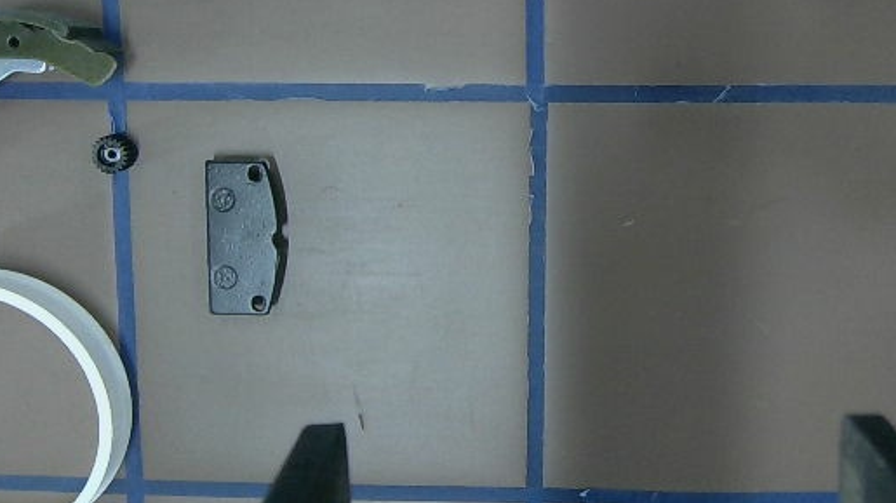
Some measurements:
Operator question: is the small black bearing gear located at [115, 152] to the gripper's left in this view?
Yes

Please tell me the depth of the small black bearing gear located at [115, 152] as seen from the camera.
45.3 cm

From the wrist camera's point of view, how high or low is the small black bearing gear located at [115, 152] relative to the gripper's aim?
Up 2.3 cm

